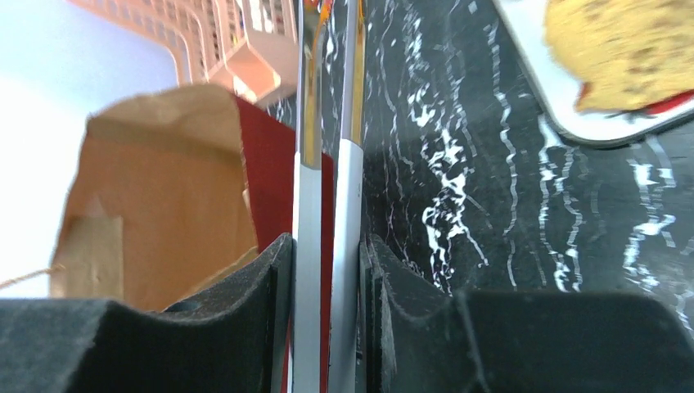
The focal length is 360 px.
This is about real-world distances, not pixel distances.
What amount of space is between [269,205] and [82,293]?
0.193 metres

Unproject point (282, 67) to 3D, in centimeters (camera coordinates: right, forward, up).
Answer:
(-9.8, 53.8, 20.1)

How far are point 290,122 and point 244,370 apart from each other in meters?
0.557

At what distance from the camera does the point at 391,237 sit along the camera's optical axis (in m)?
0.452

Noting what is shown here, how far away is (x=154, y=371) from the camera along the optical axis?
0.149ft

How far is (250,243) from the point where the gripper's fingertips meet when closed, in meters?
0.238

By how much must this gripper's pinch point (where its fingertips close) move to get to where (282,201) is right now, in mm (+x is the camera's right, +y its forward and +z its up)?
(-37, 101, 16)

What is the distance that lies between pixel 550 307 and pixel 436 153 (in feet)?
1.210

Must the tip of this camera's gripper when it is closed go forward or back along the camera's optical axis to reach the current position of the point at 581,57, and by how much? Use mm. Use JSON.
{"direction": "forward", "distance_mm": 95}

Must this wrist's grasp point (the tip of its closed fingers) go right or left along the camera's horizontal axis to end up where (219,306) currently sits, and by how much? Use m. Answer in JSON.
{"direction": "left", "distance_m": 0.018}

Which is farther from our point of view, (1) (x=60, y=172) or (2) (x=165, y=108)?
(1) (x=60, y=172)

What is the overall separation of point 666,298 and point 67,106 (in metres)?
0.909

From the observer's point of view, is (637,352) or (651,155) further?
(651,155)

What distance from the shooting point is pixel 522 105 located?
317 millimetres

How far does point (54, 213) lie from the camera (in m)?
0.661

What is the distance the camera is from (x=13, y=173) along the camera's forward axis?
24.58 inches

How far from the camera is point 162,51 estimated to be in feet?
2.559

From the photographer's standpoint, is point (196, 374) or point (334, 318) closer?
point (196, 374)

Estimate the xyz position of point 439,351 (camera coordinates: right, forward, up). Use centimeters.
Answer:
(1.3, 4.9, -2.1)

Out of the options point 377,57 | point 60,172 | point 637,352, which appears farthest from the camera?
point 60,172

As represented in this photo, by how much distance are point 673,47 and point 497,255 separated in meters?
0.205

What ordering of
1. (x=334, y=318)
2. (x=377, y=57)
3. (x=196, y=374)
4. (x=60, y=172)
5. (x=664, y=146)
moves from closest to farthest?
(x=196, y=374) → (x=334, y=318) → (x=664, y=146) → (x=377, y=57) → (x=60, y=172)

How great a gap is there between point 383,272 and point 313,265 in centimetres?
4.1

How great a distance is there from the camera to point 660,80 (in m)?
0.223

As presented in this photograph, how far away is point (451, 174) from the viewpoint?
0.378m

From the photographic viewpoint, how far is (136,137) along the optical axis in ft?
0.973

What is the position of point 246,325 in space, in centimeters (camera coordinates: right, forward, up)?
(-2.2, 7.8, -2.8)
